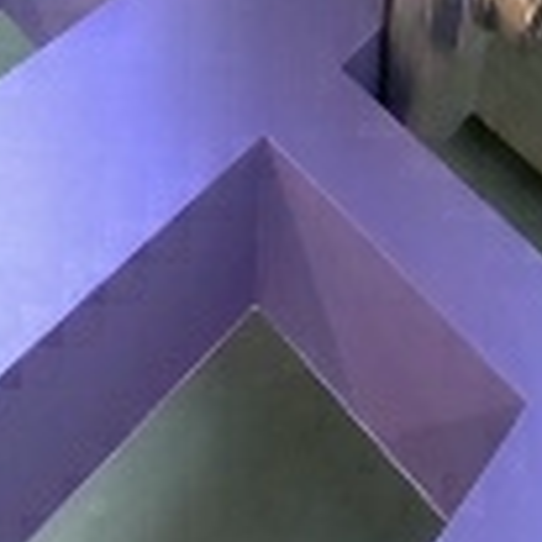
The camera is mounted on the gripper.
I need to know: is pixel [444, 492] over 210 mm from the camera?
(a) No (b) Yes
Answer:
(a) No
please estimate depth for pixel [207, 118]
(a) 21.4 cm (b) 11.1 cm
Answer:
(b) 11.1 cm
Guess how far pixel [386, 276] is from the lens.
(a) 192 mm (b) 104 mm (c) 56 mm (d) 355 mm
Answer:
(b) 104 mm
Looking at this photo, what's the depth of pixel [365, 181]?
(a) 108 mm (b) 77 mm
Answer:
(a) 108 mm
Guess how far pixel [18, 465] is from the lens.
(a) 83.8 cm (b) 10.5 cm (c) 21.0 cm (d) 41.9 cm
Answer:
(b) 10.5 cm
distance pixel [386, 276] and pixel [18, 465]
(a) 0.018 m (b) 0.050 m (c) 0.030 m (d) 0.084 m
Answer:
(b) 0.050 m
